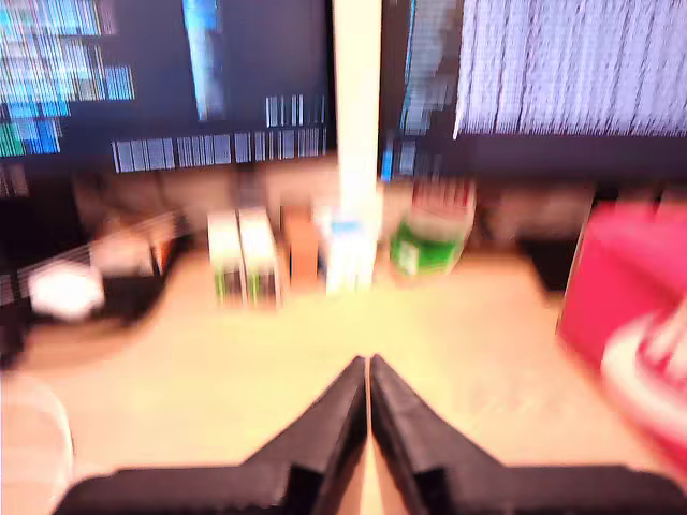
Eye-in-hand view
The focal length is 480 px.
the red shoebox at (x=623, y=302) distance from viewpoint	35.2 cm
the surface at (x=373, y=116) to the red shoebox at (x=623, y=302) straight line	34.8 cm
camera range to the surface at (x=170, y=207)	61.9 cm
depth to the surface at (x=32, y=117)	44.1 cm
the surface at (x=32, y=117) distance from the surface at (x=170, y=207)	19.6 cm
